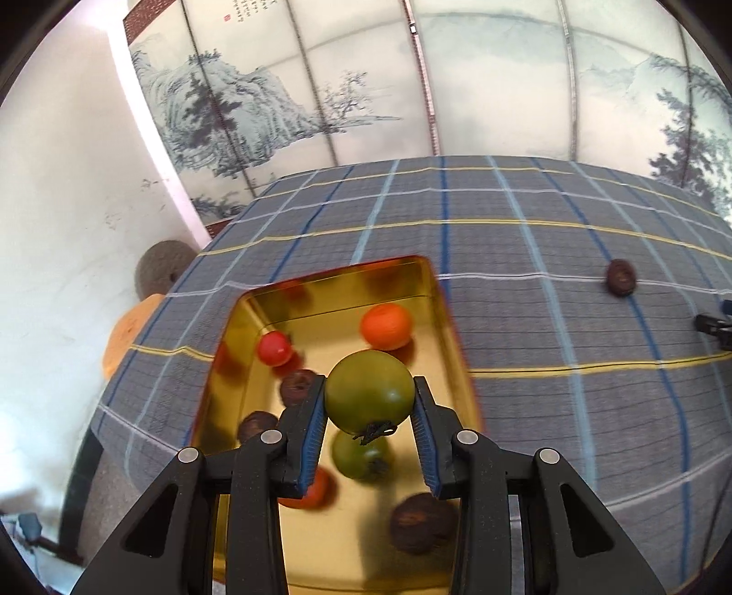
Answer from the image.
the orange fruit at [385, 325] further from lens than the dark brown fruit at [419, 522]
Yes
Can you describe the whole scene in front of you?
Your gripper is holding a round green fruit above a shiny golden tray that contains several red, orange, green and dark brown round items. The tray sits on a grey cloth with blue, yellow and white lines, and another dark round item lies on the cloth to the right. Behind the table is a panelled screen decorated with a landscape painting of mountains and trees.
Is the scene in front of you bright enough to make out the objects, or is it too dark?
Bright enough to make out
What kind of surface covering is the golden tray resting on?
A grey plaid cloth
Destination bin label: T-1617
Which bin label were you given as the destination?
T-1617
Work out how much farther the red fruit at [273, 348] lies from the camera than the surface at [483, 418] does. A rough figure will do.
The gap is 5 cm.
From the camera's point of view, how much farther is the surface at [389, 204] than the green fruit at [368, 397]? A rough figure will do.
I'd say 32 cm.
